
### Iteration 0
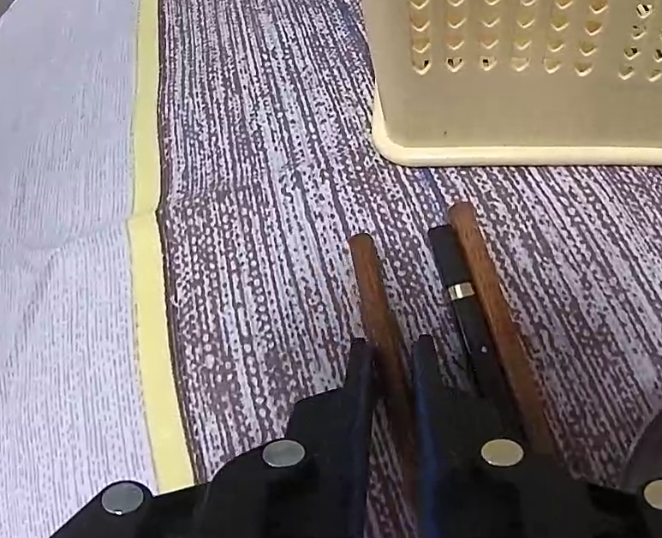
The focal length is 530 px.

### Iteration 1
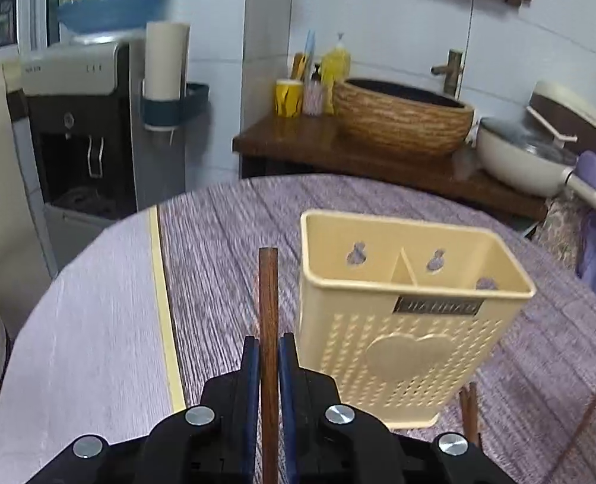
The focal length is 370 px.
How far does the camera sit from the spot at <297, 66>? 109 cm
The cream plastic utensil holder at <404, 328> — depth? 19 cm
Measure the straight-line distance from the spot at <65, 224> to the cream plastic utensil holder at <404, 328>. 91 cm
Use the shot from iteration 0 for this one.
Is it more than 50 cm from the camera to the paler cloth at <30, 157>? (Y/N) N
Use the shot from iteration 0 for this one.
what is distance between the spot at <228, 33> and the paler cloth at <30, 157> 10 cm
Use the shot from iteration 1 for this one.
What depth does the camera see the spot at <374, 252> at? 24 cm
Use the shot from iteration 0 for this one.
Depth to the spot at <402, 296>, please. 14 cm
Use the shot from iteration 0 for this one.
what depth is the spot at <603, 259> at 13 cm
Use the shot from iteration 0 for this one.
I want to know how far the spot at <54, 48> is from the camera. 24 cm
